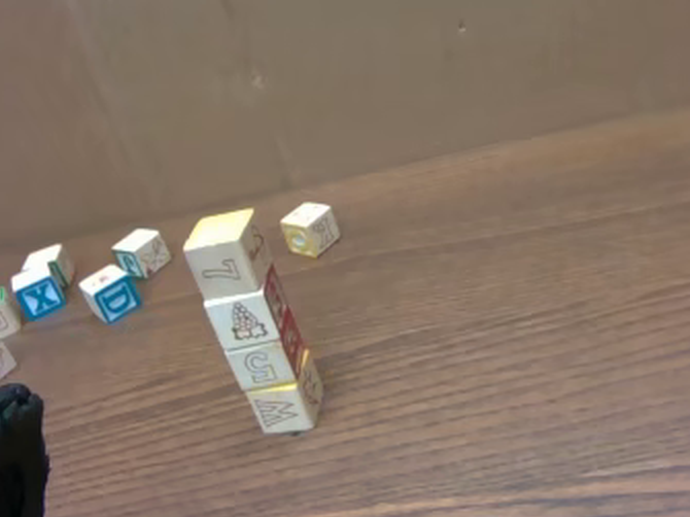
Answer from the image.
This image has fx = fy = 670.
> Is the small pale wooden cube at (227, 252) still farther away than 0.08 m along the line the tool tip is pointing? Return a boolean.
true
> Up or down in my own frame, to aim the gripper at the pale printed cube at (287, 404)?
down
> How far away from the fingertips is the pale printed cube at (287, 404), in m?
0.274 m
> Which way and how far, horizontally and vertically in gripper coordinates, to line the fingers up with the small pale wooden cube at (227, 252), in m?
0.079 m to the left and 0.089 m down
